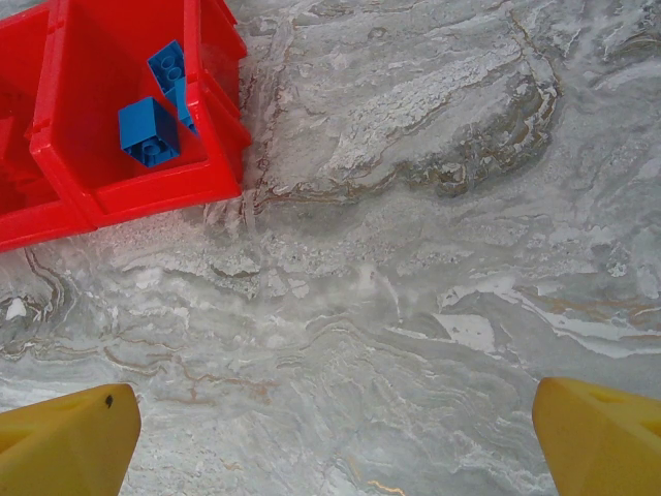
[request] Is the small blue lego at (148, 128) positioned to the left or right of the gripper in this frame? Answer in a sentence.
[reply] The lateral correction needed for the small blue lego at (148, 128) is to the left.
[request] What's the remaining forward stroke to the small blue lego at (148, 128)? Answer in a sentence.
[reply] The approach depth from the fingertips to the small blue lego at (148, 128) is about 9.7in.
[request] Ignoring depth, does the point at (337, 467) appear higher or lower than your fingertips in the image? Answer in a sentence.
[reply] The point at (337, 467) is lower in the image.
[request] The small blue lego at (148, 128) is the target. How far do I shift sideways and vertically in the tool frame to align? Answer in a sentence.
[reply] In gripper coordinates, pointing the fingers straight at the small blue lego at (148, 128) calls for a shift of 5.5in to the left and 1.0in up.
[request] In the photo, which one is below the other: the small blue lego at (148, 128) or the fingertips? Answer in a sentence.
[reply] In the photo, the fingertips are below the small blue lego at (148, 128).
